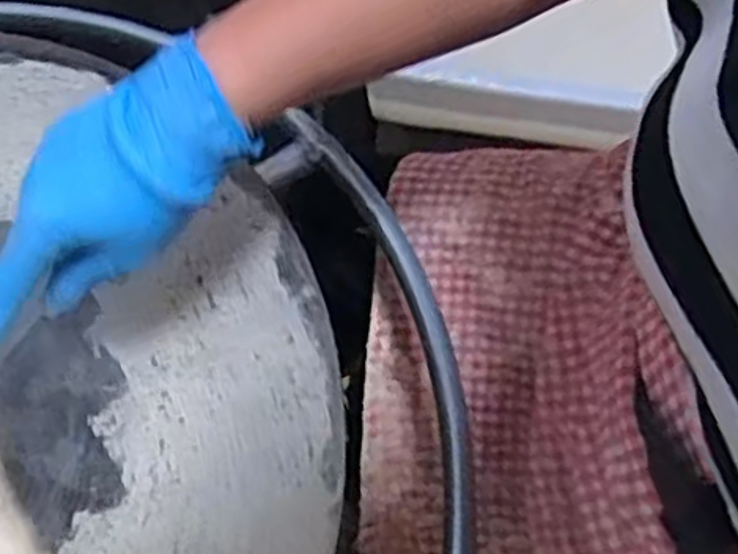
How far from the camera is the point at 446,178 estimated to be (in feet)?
2.154

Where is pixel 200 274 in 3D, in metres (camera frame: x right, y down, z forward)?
(-0.099, -0.001, 0.529)

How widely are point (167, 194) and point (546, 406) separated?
1.006 ft

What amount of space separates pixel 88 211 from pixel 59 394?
152 millimetres

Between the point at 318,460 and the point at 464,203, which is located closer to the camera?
the point at 318,460

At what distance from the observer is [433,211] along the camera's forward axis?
64.4 centimetres

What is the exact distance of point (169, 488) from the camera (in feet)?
1.549

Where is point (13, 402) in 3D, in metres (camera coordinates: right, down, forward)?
(-0.194, 0.069, 0.487)

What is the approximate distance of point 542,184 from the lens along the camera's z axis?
0.637m

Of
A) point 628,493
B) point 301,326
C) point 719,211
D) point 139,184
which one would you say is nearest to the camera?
point 719,211

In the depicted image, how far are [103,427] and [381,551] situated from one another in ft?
0.681

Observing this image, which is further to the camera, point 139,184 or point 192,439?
point 192,439

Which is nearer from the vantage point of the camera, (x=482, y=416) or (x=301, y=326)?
(x=301, y=326)

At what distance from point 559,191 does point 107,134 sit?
33.8 cm

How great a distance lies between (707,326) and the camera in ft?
1.036

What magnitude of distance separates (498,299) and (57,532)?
317 mm

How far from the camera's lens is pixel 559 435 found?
1.879 feet

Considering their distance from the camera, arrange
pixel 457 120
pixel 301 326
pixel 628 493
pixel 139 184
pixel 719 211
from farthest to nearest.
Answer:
pixel 457 120, pixel 301 326, pixel 628 493, pixel 139 184, pixel 719 211

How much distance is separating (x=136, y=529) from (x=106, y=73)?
30.7 centimetres

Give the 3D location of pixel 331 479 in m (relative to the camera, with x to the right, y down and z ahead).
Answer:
(-0.021, 0.102, 0.476)

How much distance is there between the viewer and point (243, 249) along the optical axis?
1.769 ft

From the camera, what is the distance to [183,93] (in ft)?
1.241

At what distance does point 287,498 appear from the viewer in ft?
1.548
